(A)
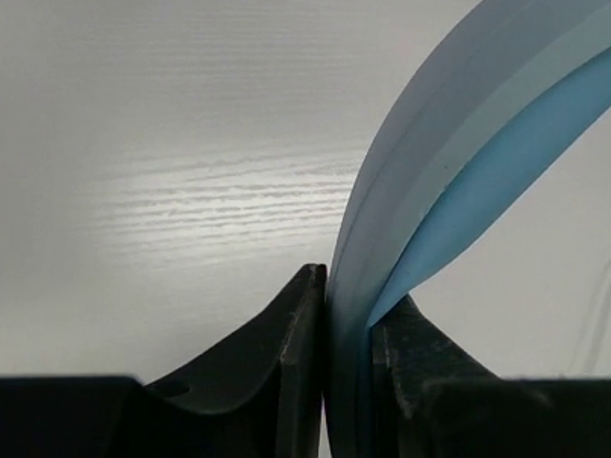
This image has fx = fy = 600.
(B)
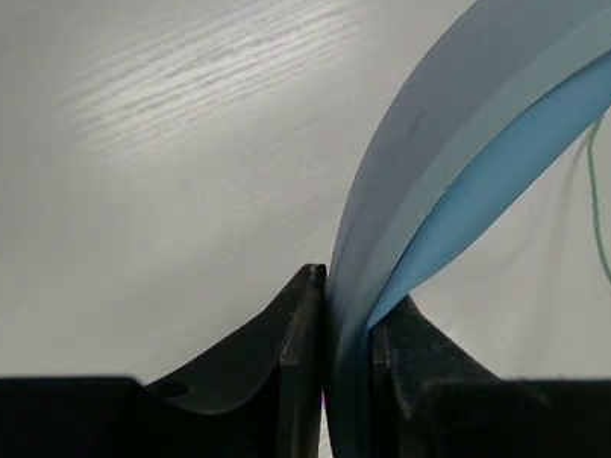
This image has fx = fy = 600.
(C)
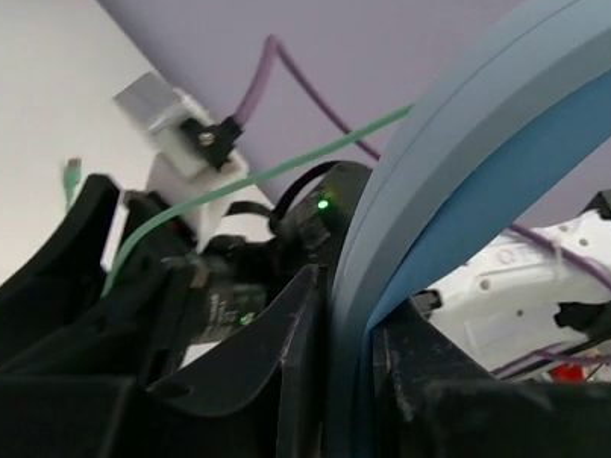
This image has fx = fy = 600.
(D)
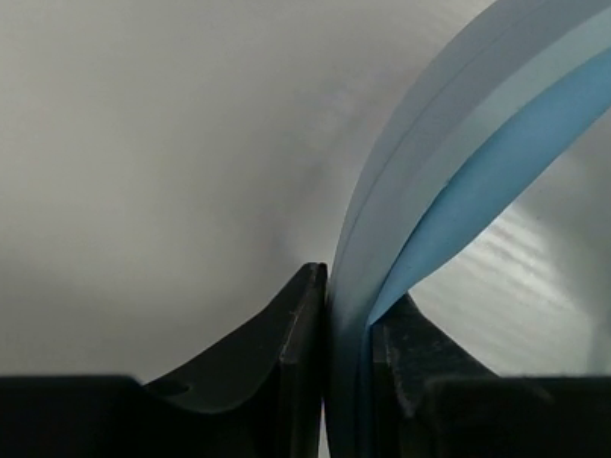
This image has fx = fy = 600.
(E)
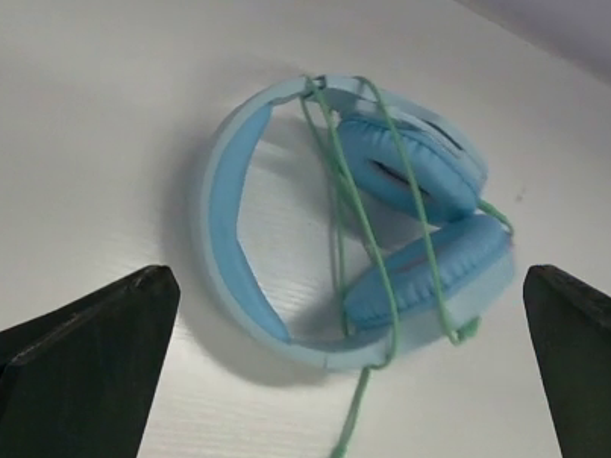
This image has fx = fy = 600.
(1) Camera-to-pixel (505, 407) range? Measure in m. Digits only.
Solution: 0.451
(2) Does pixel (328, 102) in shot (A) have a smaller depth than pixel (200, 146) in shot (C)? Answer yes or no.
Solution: No.
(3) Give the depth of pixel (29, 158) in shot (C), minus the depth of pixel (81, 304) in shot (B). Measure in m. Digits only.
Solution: 0.282
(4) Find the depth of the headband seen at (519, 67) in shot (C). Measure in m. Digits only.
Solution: 0.089
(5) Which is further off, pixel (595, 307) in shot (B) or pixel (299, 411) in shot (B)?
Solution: pixel (595, 307) in shot (B)
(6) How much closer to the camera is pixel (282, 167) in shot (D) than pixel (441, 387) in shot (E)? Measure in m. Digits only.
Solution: 0.258
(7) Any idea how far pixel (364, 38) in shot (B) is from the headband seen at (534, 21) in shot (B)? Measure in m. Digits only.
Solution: 0.292
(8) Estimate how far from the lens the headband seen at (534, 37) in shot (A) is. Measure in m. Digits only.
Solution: 0.089
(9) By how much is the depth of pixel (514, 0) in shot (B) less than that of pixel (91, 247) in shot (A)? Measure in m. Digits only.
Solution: 0.200
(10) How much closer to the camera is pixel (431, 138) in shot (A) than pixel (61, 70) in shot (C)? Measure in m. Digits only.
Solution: 0.600
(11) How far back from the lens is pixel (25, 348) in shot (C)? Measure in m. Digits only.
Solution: 0.316
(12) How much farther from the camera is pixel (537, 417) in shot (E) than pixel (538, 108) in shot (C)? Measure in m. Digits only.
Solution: 0.372
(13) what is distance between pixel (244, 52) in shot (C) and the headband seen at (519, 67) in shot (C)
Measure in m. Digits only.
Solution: 0.770
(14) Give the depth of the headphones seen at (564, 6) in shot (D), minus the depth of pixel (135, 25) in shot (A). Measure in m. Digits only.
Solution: -0.247
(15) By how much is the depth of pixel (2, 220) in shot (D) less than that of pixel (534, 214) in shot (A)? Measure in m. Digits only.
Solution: 0.240
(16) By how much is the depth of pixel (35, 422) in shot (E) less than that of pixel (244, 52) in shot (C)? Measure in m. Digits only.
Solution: 0.723
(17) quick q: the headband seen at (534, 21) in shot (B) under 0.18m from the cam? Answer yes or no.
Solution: Yes.
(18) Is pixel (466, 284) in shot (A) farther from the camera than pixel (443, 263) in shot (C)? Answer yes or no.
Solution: Yes.
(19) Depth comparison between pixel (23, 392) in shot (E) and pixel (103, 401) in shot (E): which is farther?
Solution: pixel (103, 401) in shot (E)
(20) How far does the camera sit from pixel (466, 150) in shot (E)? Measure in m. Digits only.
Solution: 0.381
